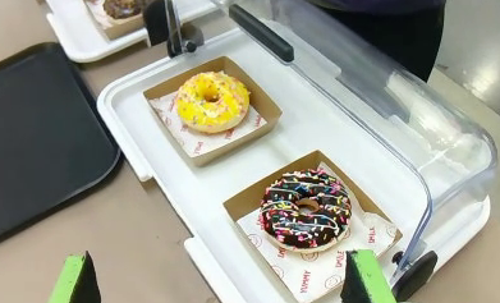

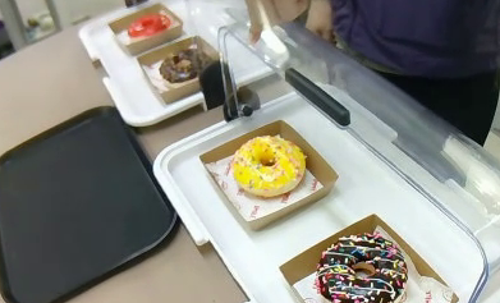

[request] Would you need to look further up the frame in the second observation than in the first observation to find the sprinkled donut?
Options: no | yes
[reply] no
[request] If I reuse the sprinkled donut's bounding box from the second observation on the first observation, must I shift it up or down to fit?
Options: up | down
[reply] up
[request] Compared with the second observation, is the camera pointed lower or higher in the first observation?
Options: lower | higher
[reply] lower
